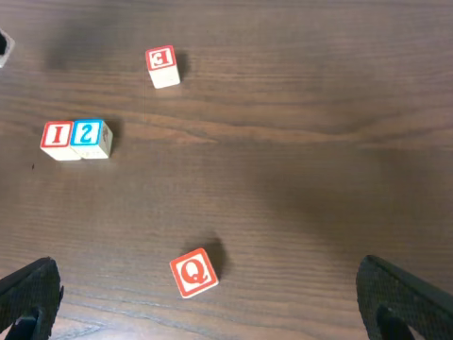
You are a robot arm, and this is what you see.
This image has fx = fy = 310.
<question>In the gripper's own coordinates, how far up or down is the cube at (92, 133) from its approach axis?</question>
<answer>In the tool frame, the vertical correction needed to align with the cube at (92, 133) is 22 mm down.</answer>
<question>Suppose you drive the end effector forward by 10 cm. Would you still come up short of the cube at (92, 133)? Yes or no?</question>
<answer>yes</answer>
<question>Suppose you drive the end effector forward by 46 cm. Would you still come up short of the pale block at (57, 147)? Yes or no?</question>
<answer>no</answer>
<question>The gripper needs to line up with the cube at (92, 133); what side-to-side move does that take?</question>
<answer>110 mm to the left to line up with the cube at (92, 133).</answer>
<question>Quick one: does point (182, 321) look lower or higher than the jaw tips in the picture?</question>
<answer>Point (182, 321) is lower in the picture.</answer>
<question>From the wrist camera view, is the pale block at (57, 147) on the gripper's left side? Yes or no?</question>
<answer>yes</answer>
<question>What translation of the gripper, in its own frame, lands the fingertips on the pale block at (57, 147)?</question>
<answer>The fingertips will meet the pale block at (57, 147) after a gripper-frame move of 144 mm to the left, 33 mm down and 205 mm forward.</answer>
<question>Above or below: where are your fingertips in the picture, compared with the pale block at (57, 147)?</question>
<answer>In the picture, the fingertips are below the pale block at (57, 147).</answer>
